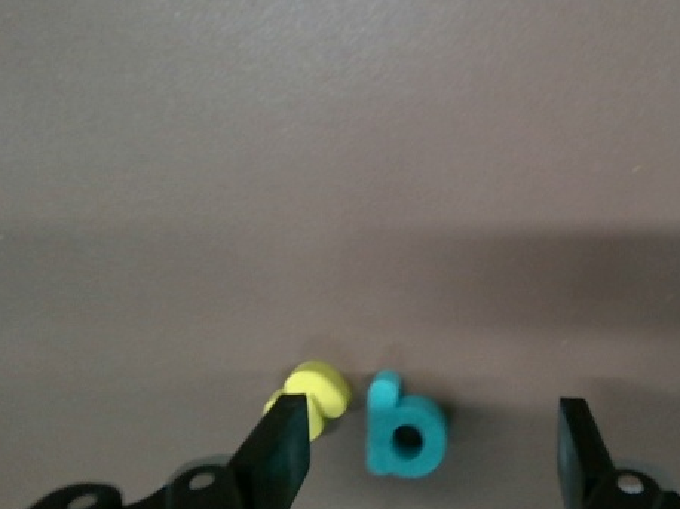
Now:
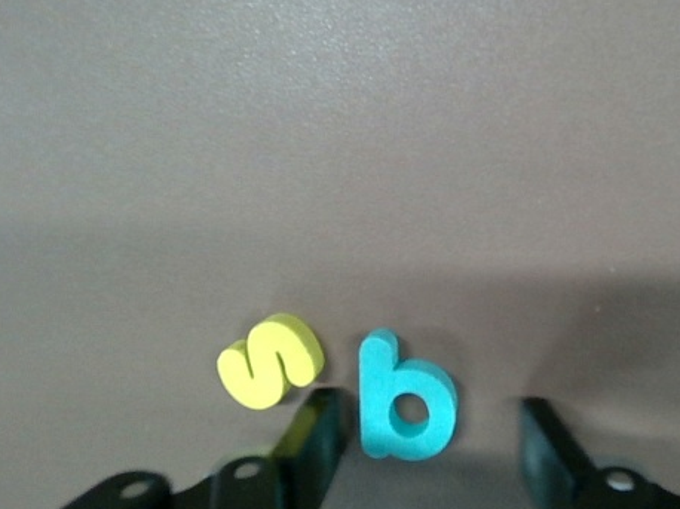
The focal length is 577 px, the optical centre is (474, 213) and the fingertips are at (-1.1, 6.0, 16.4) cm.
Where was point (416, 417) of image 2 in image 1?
[414, 443]
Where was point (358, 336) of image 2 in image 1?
[368, 377]
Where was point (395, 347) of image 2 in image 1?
[397, 388]
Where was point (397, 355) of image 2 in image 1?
[398, 394]
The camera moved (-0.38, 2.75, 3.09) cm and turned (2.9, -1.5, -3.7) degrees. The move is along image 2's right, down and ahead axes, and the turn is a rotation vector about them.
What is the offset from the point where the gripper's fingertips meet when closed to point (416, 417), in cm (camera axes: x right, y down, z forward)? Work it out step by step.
Same point in image 1: (414, 443)
Lens distortion: small
Corrected for the turn = (414, 443) rotated by (-2.9, 1.5, 3.7) degrees = (412, 473)
Shift in y = 473 - 417 = 56 px
Pixels from centre = 473 - 213 = 260 px
Depth = (focal length * move down - pixels from centre * move ahead) / shift = (577 * 2.75 - 260 * 3.09) / 56 = (1586.75 - 803.4) / 56 = 783.35 / 56 = 14.0 cm
Right of the camera = (x - centre x) * depth / focal length = (416 - 474) * 14.0 / 577 = -1.4 cm
Down from the camera = (y - centre y) * depth / focal length = (417 - 213) * 14.0 / 577 = 4.9 cm
From the fingertips = (right, down, depth) - fingertips = (-1.4, 4.9, 14.0) - (-1.1, 6.0, 16.4) = (-0.3, -1.1, -2.4) cm
Is that point where the fingertips would close? maybe
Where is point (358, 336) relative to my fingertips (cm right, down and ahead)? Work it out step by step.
Same point in image 1: (368, 377)
Lens distortion: small
Corrected for the turn = (368, 377) rotated by (-2.9, 1.5, 3.7) degrees = (371, 401)
Shift in y = 401 - 336 = 65 px
Pixels from centre = 401 - 213 = 188 px
Depth = (focal length * move down - pixels from centre * move ahead) / shift = (577 * 2.75 - 188 * 3.09) / 65 = (1586.75 - 580.92) / 65 = 1005.83 / 65 = 15.5 cm
Right of the camera = (x - centre x) * depth / focal length = (358 - 474) * 15.5 / 577 = -3.1 cm
Down from the camera = (y - centre y) * depth / focal length = (336 - 213) * 15.5 / 577 = 3.3 cm
From the fingertips = (right, down, depth) - fingertips = (-3.1, 3.3, 15.5) - (-1.1, 6.0, 16.4) = (-2.0, -2.7, -0.9) cm
Is that point where the fingertips would close? no
